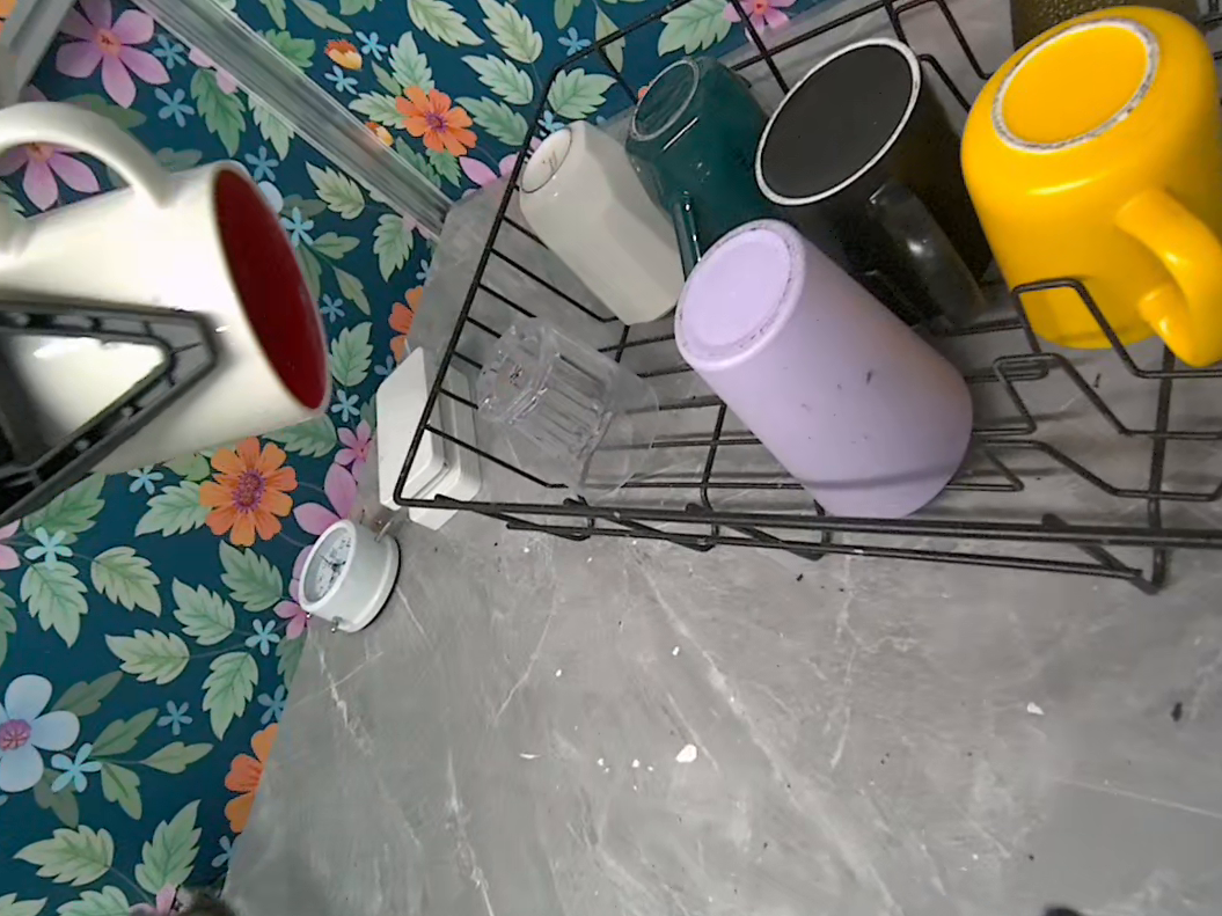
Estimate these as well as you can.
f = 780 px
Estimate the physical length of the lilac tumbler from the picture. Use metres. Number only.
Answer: 0.145
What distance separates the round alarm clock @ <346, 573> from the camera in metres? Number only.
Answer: 0.658
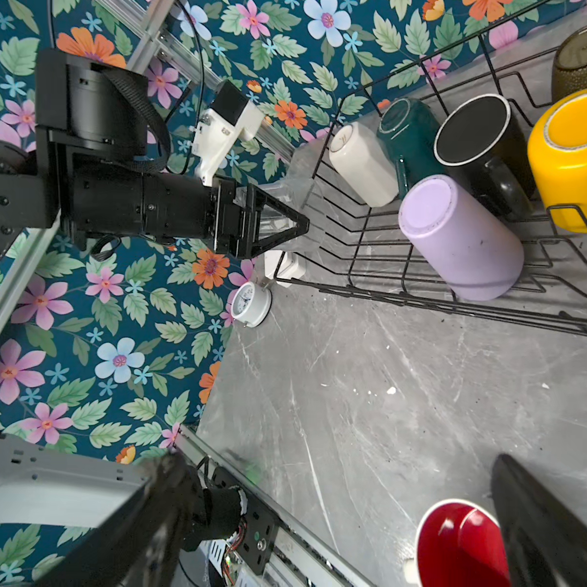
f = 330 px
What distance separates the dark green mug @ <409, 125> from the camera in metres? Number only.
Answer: 0.393
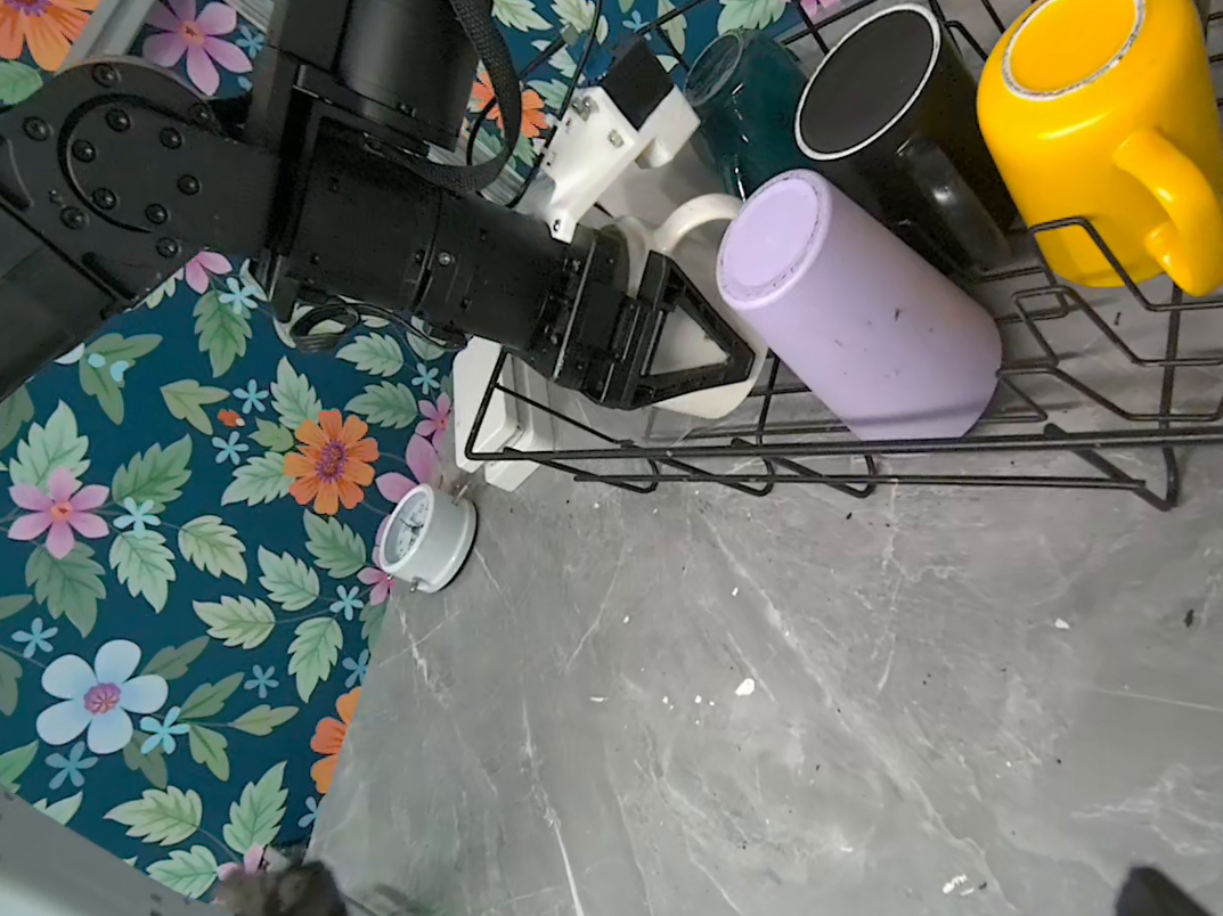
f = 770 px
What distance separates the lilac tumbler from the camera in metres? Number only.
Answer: 0.321
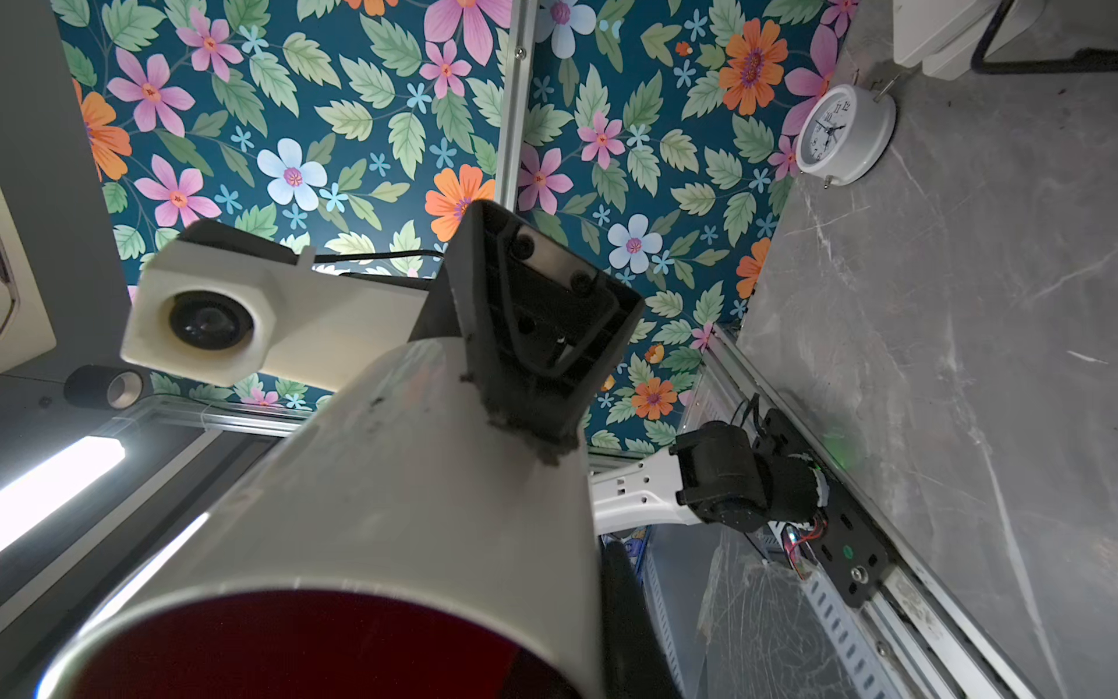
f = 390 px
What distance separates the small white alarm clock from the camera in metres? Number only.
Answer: 0.384
